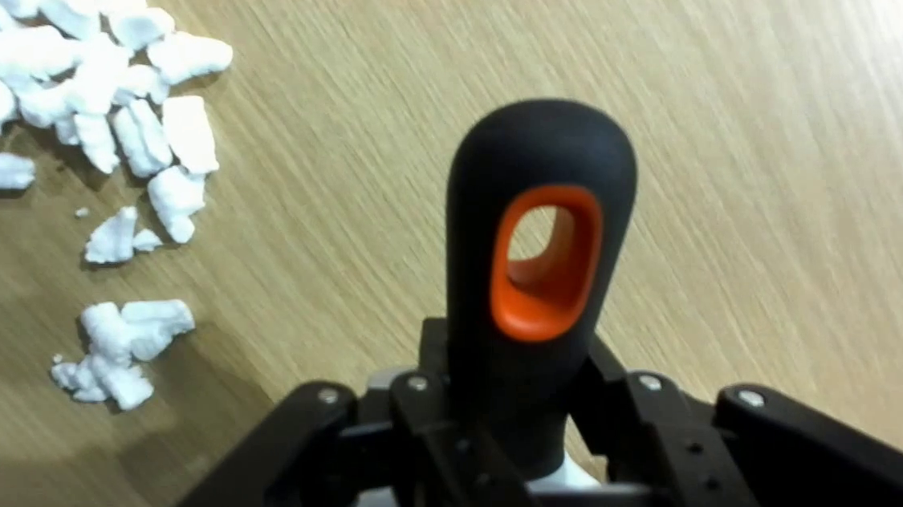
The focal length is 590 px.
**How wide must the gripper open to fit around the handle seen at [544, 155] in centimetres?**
3.3

